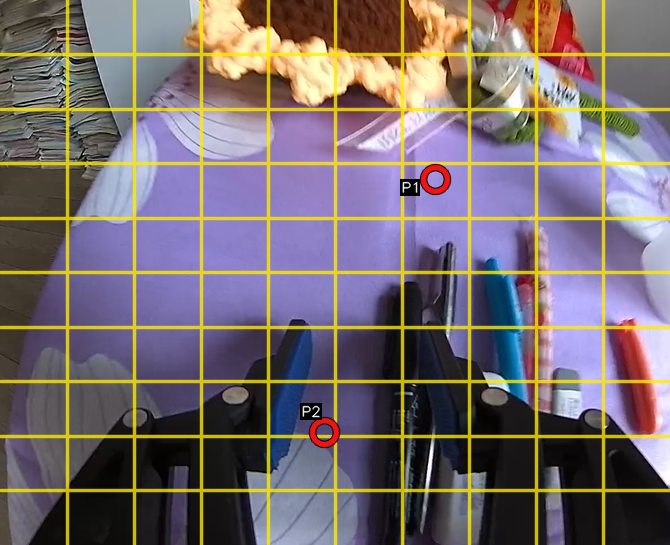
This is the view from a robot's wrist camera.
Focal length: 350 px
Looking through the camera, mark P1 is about 183 mm away.
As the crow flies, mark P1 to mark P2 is 141 mm.
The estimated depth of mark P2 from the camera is 119 mm.
